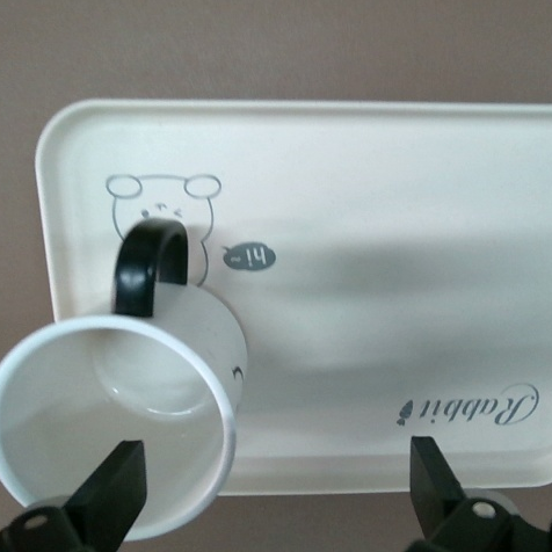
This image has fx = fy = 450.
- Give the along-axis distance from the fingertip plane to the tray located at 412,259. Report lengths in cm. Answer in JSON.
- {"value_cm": 9.0}
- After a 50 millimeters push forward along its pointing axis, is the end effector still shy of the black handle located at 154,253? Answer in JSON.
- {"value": false}
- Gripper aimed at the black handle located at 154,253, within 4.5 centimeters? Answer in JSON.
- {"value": false}
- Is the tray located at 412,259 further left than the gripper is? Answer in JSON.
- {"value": false}
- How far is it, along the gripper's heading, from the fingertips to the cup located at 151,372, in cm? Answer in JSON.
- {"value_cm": 9.2}
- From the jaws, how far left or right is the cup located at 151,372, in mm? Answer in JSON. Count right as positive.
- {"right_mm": -80}
